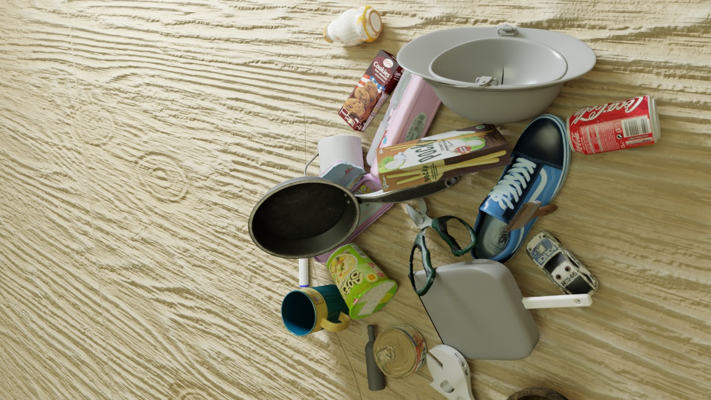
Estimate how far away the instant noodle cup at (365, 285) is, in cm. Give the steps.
Edges: (329, 256), (382, 308)
True size ≈ 13.1 cm
Size in the image = √((382 - 329)² + (308 - 256)²) = 74 px
Focal length ≈ 510 px
Distance from the camera = focal length × true size / size in the image = 510 × 13.1 / 74 = 90.3 cm
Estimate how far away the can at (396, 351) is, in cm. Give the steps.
Edges: (372, 350), (427, 350)
True size ≈ 9.4 cm
Size in the image = 427 - 372 = 55 px
Distance from the camera = focal length × true size / size in the image = 510 × 9.4 / 55 = 87.2 cm
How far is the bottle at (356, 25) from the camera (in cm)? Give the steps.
Edges: (323, 34), (382, 21)
True size ≈ 11.1 cm
Size in the image = √((382 - 323)² + (34 - 21)²) = 60 px
Distance from the camera = focal length × true size / size in the image = 510 × 11.1 / 60 = 94.3 cm
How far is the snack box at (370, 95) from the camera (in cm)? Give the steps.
Edges: (394, 57), (349, 125)
True size ≈ 14.8 cm
Size in the image = √((394 - 349)² + (125 - 57)²) = 82 px
Distance from the camera = focal length × true size / size in the image = 510 × 14.8 / 82 = 92.0 cm
